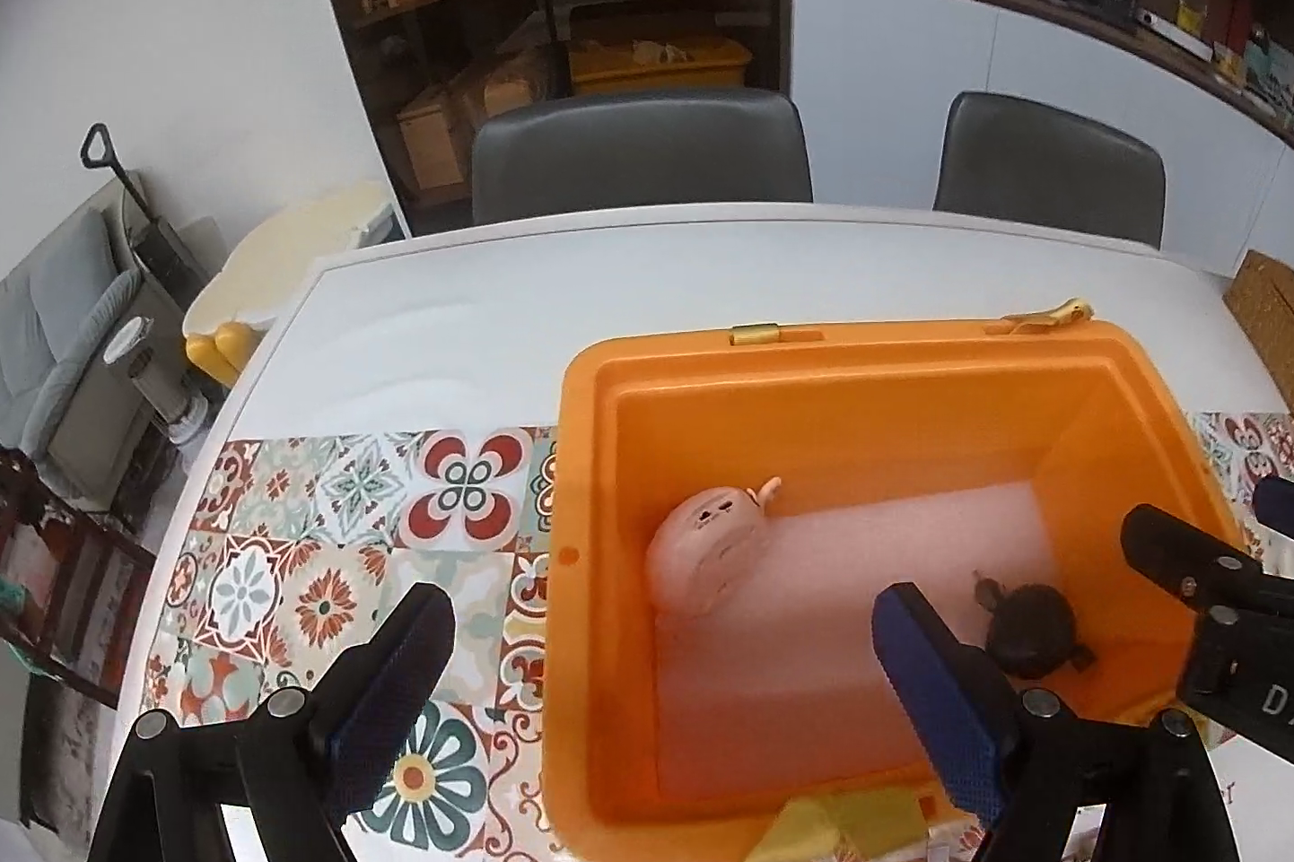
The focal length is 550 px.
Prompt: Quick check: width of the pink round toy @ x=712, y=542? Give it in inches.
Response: Close to 2.8 in.

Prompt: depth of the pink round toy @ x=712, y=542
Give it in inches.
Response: Around 9.6 in.

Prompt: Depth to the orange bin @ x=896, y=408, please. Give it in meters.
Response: Depth: 0.243 m.

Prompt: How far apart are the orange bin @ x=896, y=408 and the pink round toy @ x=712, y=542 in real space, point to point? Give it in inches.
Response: It comes to 4.2 in.

